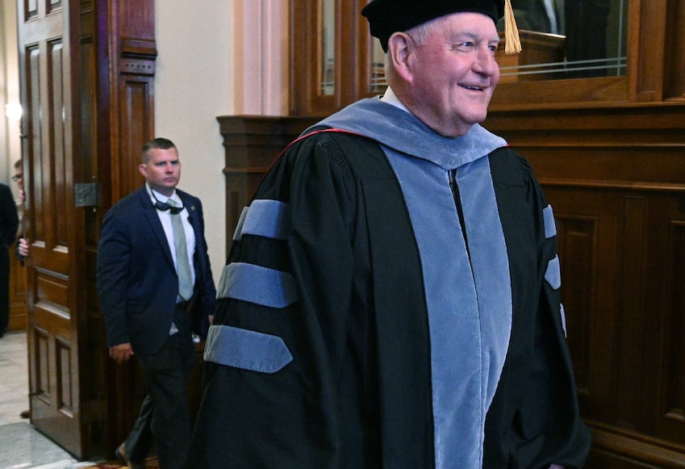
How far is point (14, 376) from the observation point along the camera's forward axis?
706 centimetres

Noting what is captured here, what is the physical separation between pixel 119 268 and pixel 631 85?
2289 millimetres

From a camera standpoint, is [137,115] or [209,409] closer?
[209,409]

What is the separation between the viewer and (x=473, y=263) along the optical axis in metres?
1.88

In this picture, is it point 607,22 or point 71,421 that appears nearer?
point 607,22

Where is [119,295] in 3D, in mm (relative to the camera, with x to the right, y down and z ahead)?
(-967, 265, 4124)

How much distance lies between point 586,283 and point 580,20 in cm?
114

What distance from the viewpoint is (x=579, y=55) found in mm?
3931

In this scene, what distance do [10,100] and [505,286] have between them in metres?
8.72

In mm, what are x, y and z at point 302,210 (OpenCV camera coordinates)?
(-74, -46, 1780)

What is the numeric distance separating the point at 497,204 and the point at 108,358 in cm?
329

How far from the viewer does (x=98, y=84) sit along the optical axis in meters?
4.78

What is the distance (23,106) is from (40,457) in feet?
6.42

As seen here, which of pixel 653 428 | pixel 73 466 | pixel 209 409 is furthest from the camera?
pixel 73 466

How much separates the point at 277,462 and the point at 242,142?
3.64m

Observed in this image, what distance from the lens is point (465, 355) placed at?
6.00 feet

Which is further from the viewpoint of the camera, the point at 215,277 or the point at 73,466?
the point at 215,277

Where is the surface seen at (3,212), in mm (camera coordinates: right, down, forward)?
(-2926, -186, 8324)

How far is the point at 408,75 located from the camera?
188 cm

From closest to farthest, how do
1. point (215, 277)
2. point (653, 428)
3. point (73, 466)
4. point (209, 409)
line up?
point (209, 409)
point (653, 428)
point (73, 466)
point (215, 277)

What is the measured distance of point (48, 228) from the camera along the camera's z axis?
17.0 ft

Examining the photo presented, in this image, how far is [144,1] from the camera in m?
4.85

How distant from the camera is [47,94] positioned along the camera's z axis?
16.9 feet
